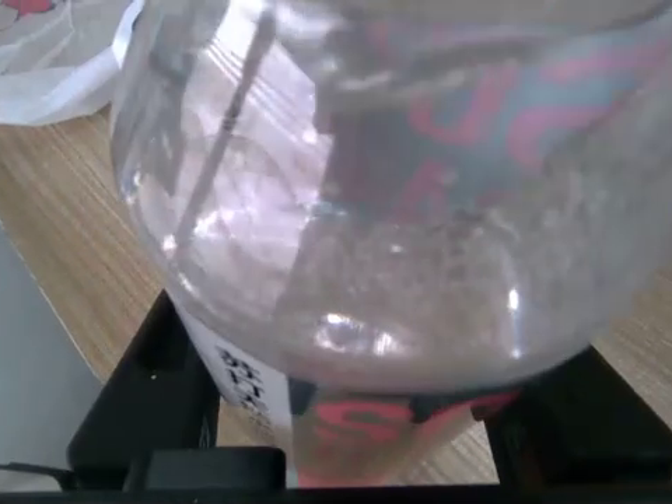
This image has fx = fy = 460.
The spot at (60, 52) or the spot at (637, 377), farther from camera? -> the spot at (60, 52)
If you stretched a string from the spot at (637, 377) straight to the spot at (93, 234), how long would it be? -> 25.3 cm
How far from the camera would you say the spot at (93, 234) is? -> 23.4 cm
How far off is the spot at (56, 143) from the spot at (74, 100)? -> 3.3 cm
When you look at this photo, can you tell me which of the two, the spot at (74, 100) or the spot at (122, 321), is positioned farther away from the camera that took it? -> the spot at (74, 100)
